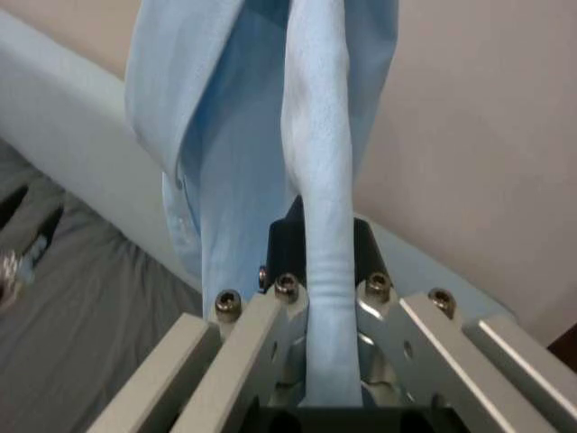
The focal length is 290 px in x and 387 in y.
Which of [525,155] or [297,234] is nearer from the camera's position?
[297,234]

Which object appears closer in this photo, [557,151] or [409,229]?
[557,151]

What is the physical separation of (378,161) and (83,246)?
2.633ft

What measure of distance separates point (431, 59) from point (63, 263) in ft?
3.074

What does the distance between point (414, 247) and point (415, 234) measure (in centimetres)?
2.1

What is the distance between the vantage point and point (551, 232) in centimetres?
51.6

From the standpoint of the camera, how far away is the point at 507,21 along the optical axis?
40.8 cm

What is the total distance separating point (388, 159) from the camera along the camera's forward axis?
0.601 m

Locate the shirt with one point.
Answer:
(325, 226)

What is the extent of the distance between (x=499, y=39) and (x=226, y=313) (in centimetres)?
51.5

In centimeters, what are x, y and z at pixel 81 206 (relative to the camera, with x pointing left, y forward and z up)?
(62.3, 88.5, 2.9)

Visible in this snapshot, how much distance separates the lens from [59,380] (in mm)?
643

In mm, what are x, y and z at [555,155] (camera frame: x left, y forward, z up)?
(-430, 462, 75)

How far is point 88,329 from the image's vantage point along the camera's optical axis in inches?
27.75

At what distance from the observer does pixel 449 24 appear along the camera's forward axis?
44.1 centimetres

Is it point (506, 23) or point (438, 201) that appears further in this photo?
point (438, 201)

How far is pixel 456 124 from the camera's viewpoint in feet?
1.671

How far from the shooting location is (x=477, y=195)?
55.0cm
